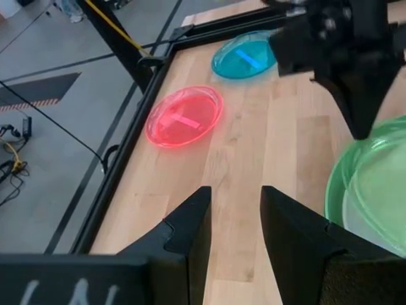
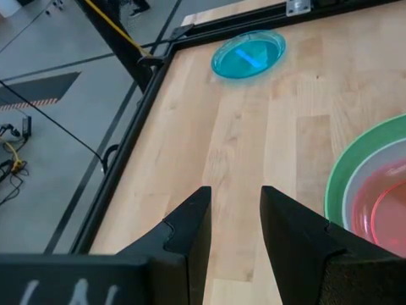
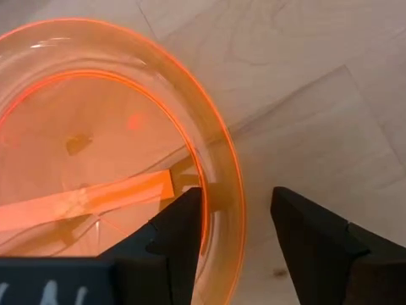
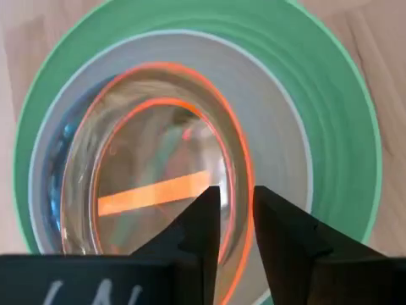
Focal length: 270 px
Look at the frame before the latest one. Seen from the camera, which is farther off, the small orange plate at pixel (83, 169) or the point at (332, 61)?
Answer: small orange plate at pixel (83, 169)
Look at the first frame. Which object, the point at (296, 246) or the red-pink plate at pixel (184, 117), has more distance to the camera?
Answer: red-pink plate at pixel (184, 117)
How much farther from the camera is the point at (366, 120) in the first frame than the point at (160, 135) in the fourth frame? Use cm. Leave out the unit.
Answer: 7.4
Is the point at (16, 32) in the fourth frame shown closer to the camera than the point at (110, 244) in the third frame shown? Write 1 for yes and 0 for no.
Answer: 0
